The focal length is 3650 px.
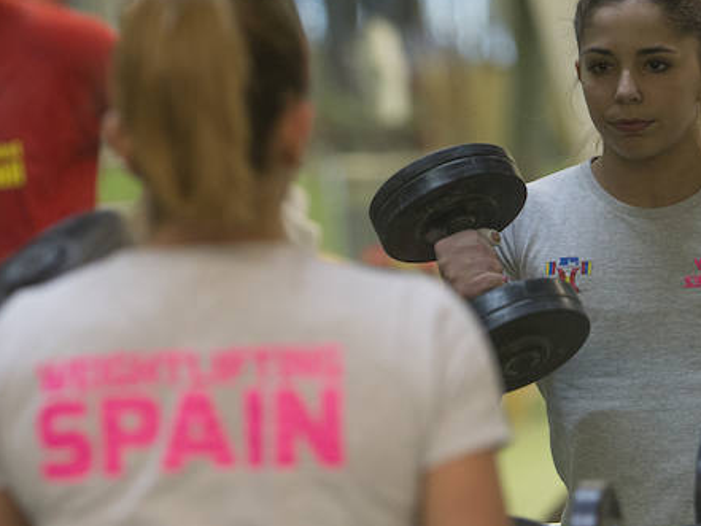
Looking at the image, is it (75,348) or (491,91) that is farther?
(491,91)

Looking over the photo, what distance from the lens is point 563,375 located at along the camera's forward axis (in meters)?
4.70

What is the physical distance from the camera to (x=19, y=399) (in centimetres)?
263

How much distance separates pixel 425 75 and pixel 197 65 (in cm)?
1537

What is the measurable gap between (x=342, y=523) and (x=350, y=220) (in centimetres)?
1415

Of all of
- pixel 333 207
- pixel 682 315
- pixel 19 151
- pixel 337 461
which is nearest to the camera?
pixel 337 461

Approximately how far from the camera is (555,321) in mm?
4301

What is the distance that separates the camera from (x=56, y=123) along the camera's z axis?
22.9ft

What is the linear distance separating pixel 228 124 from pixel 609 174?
7.06 ft

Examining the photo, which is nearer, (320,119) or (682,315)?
(682,315)

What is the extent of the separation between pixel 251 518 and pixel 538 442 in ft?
44.3

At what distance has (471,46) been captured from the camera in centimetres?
1824

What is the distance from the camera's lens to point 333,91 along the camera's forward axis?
17506 mm

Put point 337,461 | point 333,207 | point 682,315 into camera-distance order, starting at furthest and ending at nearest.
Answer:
1. point 333,207
2. point 682,315
3. point 337,461

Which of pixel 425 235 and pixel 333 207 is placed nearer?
pixel 425 235

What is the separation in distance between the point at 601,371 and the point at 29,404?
6.80 feet

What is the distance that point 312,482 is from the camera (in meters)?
2.56

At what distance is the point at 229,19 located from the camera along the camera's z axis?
2.59m

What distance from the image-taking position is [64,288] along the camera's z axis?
8.82 feet

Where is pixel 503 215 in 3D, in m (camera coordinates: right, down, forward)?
(0.20, -0.06, 4.77)

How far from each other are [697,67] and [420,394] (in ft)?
6.62

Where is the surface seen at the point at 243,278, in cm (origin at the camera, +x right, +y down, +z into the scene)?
(-8, 1, 264)

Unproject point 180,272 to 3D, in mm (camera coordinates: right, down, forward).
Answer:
(-123, 7, 2642)
